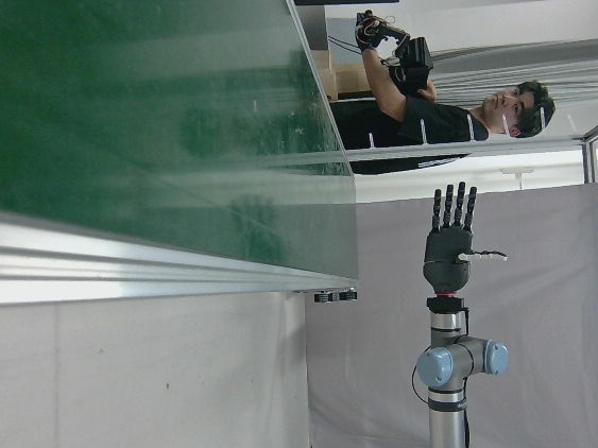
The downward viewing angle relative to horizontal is 10 deg.
